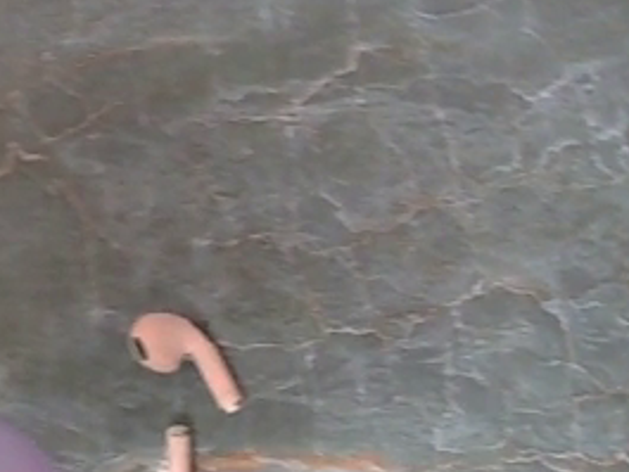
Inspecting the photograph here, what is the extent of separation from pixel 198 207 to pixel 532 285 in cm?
8.3

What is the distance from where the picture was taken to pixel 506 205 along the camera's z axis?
0.677 feet

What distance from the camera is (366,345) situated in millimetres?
221

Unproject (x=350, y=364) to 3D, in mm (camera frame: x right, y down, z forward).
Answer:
(8, 30, 222)

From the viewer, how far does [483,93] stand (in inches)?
8.13

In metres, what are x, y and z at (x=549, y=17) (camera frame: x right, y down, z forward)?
(0.047, -0.045, 0.200)

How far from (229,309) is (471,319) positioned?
0.060 m

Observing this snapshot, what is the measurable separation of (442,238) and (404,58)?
0.135 feet

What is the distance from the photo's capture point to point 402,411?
0.218 metres

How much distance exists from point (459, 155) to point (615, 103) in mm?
32

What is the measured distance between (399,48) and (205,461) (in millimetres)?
114

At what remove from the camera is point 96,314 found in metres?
0.251

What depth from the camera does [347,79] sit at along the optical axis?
218 mm

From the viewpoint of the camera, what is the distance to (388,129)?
8.48 inches

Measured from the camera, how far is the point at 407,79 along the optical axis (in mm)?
213

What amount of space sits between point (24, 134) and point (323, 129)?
0.092 m

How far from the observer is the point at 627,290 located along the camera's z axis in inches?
7.80

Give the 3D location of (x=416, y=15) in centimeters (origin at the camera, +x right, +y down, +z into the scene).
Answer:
(2.2, -4.9, 21.1)
